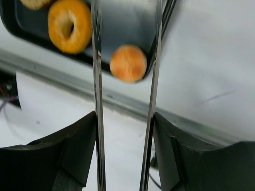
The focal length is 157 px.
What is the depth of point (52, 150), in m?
0.07
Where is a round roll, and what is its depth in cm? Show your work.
Location: (128, 63)
Endpoints: (128, 44), (128, 82)
Span in pixels = 82 - 44 = 38 px
True span ~ 6.7 cm
Distance from the camera = focal length * true span / span in pixels = 157 * 6.7 / 38 = 27.7 cm
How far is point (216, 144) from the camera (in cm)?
32.7
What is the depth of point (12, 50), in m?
0.39
